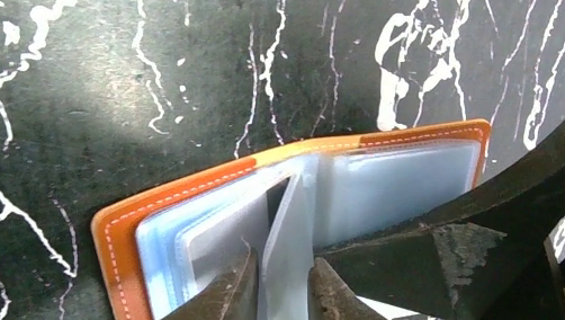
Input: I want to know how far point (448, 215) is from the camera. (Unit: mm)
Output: 177 mm.
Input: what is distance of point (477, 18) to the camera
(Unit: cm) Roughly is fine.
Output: 22 cm.
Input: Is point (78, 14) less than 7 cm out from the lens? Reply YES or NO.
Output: NO.
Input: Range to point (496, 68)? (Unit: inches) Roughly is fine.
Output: 10 in.
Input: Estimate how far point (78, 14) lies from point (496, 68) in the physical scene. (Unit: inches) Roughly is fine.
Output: 8 in.
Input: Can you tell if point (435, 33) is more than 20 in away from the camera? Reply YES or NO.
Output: NO.
